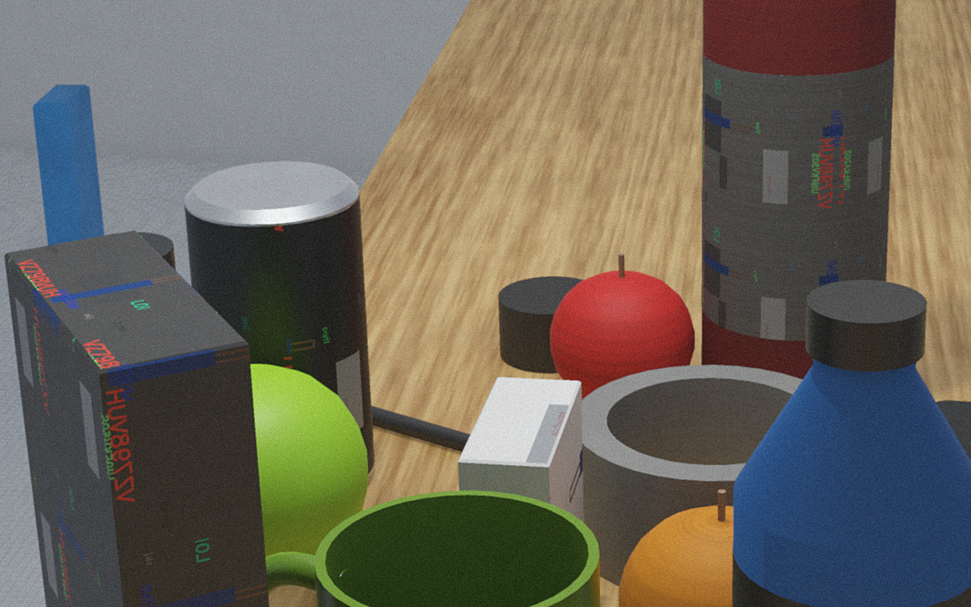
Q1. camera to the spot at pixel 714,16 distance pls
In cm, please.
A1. 86.2 cm

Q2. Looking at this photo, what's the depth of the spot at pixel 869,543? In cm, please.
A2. 54.7 cm

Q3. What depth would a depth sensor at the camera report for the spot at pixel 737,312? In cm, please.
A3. 89.3 cm

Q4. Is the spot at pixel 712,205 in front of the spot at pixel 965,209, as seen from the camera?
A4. Yes

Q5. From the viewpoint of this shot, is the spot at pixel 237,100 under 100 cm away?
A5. No

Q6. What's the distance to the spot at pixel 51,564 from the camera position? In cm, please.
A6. 60.1 cm

